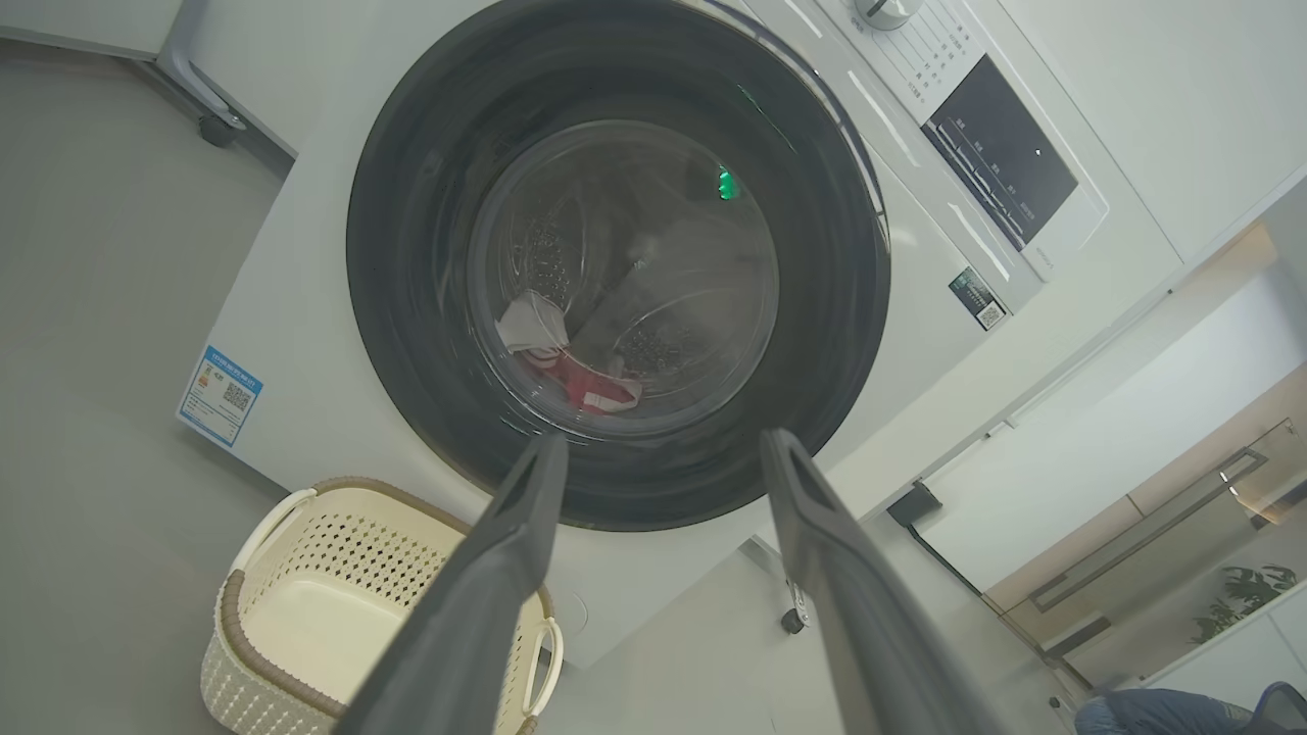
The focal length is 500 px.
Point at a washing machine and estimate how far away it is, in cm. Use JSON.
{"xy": [660, 226], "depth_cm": 45.2}
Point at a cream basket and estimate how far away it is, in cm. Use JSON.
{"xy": [347, 549], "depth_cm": 49.9}
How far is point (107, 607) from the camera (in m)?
0.377
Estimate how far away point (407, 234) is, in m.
0.404
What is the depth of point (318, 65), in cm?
92.4
